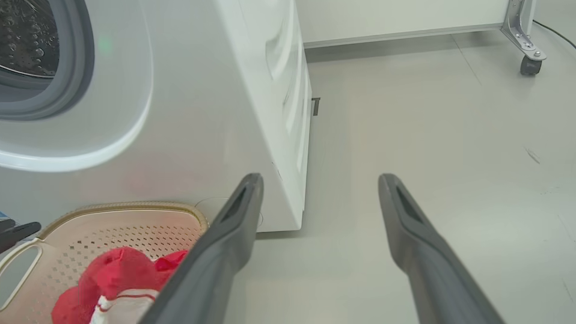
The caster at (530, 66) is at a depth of 0.661 m.
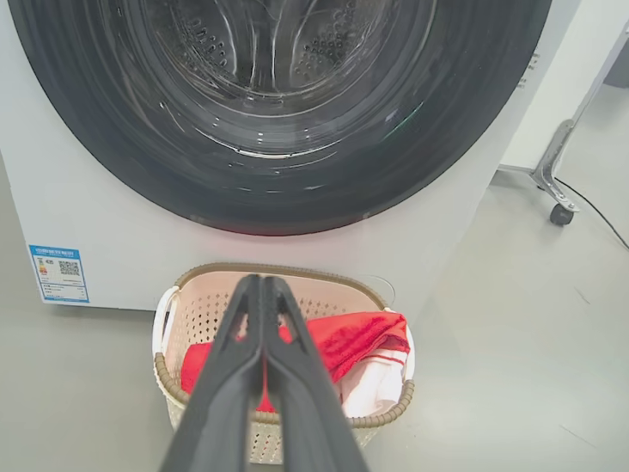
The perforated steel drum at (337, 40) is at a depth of 0.437 m.
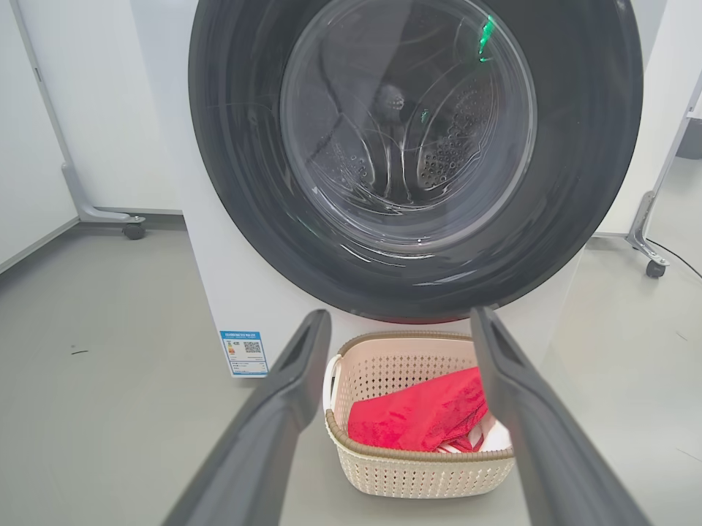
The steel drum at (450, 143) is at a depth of 0.463 m.
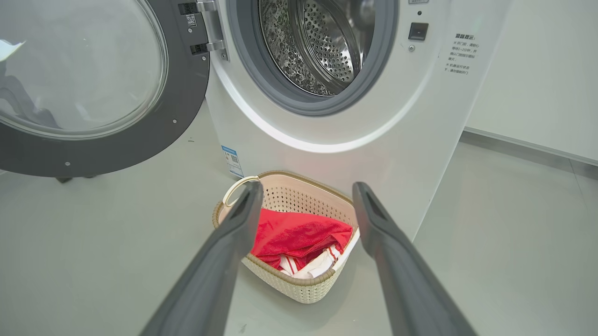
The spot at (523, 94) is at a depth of 0.677 m.
